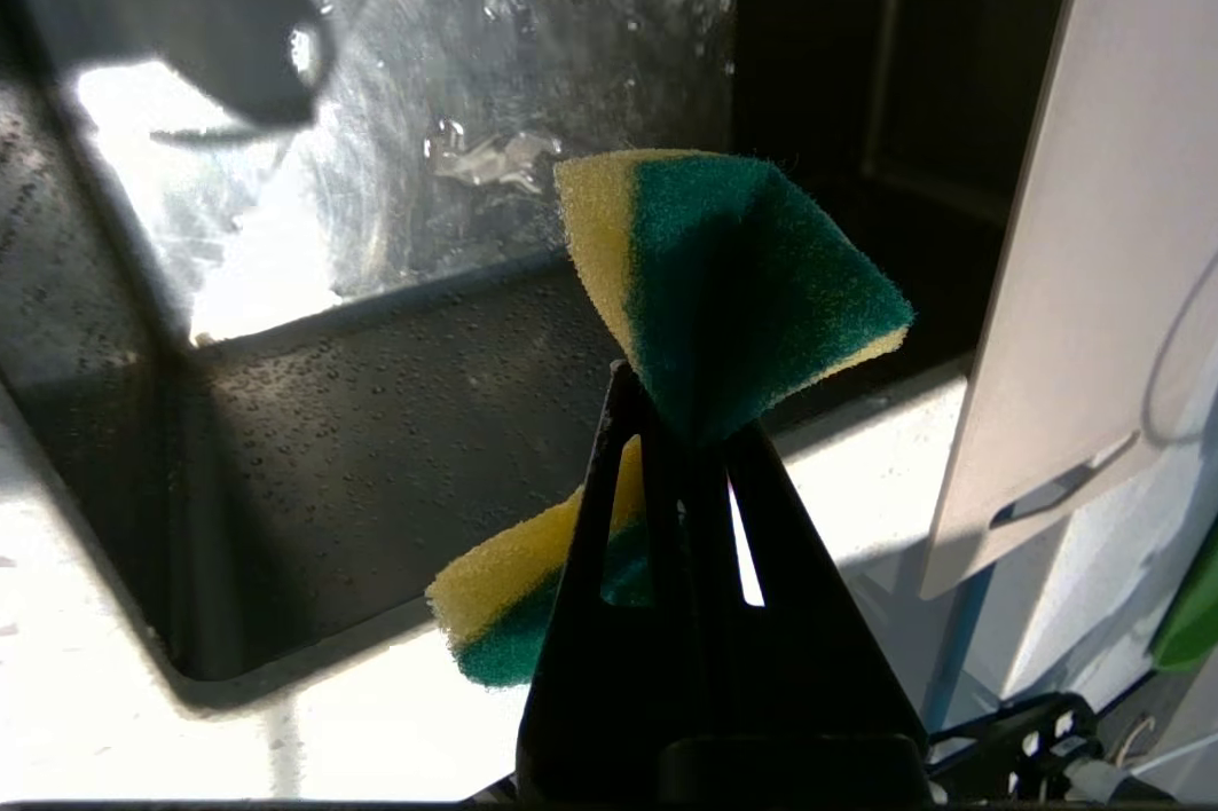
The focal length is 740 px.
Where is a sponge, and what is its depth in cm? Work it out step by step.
Location: (744, 302)
Opposite edges: (671, 150), (796, 390)
Size in pixels = sqrt((796 - 671)^2 + (390 - 150)^2) = 271 px
Physical size: about 3.8 cm
Distance from the camera = focal length * physical size / size in pixels = 740 * 3.8 / 271 = 10.4 cm
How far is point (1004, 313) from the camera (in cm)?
33.6
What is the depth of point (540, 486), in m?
0.308
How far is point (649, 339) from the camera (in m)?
0.105
